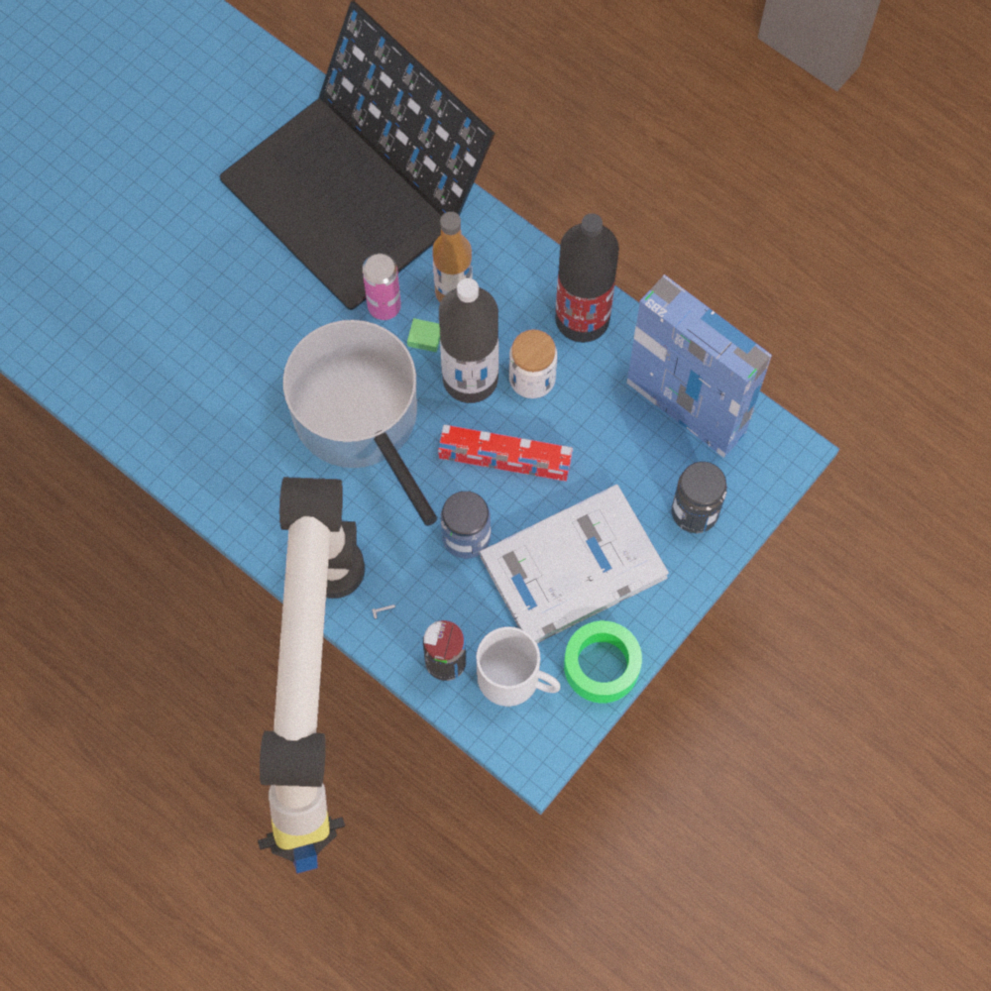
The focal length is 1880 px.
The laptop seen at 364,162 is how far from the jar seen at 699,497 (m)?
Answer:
About 0.82 m
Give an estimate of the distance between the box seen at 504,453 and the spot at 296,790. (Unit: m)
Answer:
About 0.68 m
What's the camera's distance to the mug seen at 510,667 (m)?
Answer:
About 2.79 m
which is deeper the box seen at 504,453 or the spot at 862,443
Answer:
The spot at 862,443
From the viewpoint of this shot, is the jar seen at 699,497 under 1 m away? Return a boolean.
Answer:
False
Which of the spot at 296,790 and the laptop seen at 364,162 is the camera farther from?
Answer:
The laptop seen at 364,162
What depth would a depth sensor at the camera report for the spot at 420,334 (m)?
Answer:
About 2.96 m
